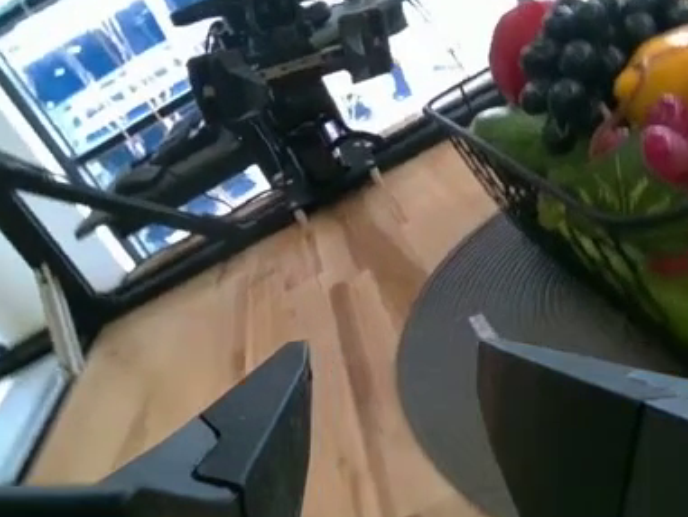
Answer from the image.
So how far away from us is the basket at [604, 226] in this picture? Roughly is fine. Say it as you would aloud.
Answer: two hundred thirteen millimetres
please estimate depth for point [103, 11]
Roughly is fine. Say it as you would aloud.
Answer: three thousand five hundred twenty-five millimetres
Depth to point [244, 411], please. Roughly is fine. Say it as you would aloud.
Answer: seventy-five millimetres
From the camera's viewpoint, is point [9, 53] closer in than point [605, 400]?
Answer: no
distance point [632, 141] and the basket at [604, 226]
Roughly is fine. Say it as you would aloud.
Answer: thirty-two millimetres
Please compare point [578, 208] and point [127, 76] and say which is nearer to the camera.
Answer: point [578, 208]
